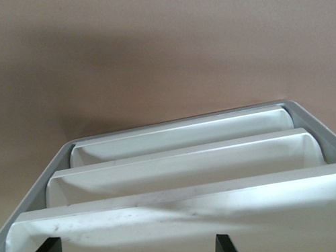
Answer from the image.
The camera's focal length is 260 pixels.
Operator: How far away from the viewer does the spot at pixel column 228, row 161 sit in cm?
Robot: 24.3 cm
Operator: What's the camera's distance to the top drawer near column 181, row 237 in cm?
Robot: 19.4 cm
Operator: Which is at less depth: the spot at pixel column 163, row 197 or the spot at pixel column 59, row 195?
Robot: The spot at pixel column 163, row 197
